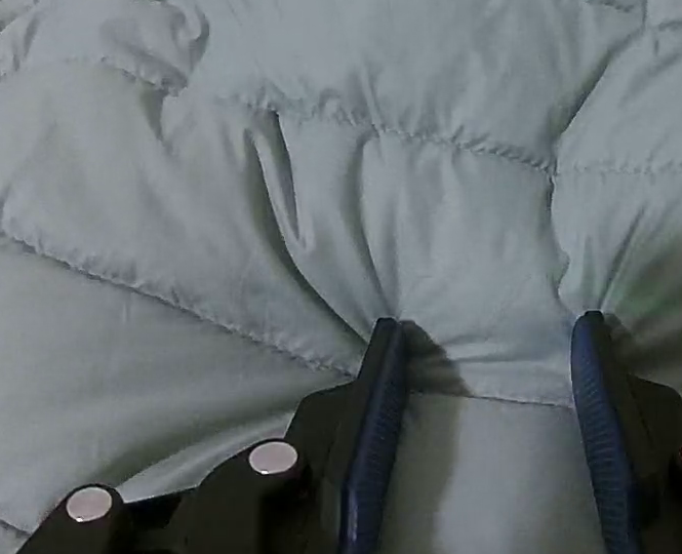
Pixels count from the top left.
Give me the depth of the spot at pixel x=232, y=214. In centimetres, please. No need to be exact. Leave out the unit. 13
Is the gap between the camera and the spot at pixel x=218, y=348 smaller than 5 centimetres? no
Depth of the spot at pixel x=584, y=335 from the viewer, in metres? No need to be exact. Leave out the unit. 0.10
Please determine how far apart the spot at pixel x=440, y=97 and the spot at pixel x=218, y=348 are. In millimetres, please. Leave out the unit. 68
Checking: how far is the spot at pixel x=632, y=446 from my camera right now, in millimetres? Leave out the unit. 77
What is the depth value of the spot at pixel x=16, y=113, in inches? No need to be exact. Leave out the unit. 6
